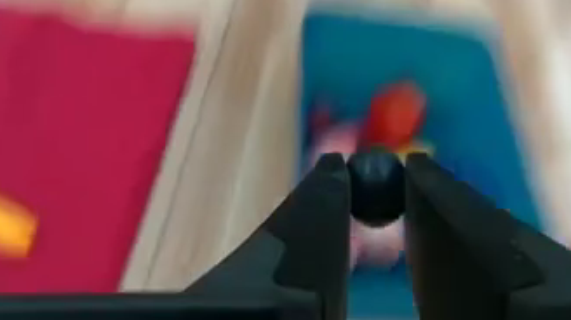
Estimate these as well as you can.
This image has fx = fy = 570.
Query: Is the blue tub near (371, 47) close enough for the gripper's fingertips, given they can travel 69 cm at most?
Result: Yes.
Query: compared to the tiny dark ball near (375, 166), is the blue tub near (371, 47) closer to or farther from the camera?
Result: Farther.
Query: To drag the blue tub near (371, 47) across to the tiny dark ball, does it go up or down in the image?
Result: Down.
